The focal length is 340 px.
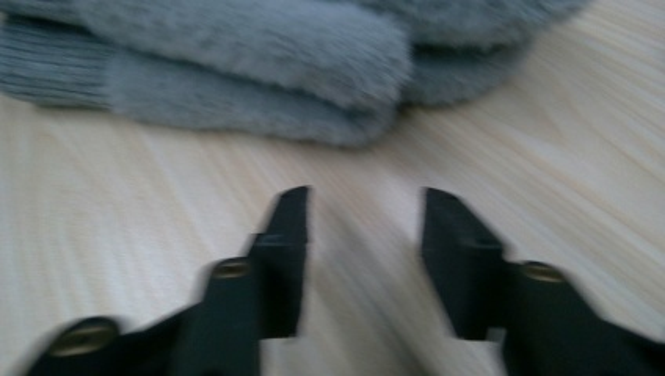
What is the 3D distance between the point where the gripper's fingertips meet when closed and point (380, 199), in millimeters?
17

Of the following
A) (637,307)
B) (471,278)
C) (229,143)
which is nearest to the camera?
(471,278)

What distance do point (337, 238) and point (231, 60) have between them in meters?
0.070

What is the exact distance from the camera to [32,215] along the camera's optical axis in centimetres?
13.3

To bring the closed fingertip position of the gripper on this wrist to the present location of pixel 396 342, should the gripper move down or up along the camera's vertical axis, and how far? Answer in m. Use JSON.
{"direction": "down", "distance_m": 0.041}

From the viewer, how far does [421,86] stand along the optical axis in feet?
0.445

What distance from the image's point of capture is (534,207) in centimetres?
12.2

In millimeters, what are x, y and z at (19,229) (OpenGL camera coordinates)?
(-121, -16, -131)

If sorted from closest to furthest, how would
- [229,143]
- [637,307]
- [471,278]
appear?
[471,278]
[637,307]
[229,143]

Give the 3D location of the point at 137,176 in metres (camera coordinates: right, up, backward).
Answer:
(-0.079, 0.005, -0.138)

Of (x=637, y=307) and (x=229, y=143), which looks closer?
(x=637, y=307)

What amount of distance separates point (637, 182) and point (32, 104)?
26.2 cm

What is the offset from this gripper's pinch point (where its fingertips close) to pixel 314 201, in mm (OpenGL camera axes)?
(-15, 1, -16)

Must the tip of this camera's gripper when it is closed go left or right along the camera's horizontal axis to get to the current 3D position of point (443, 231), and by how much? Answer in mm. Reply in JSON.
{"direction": "right", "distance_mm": 17}

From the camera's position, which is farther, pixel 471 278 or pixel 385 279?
pixel 385 279

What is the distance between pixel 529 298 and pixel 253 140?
0.114m

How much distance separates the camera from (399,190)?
5.04 inches

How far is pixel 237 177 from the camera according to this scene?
0.135m

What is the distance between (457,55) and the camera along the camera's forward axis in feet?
0.436

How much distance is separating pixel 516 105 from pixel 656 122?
0.052 metres

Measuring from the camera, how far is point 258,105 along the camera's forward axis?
0.414 ft

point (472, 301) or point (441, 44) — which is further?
point (441, 44)

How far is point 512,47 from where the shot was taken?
13.5 centimetres

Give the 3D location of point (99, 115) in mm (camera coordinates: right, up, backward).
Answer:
(-107, 34, -156)

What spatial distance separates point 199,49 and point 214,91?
0.058ft

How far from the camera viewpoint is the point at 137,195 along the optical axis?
0.134 m

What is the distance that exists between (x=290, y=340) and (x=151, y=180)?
0.276 feet
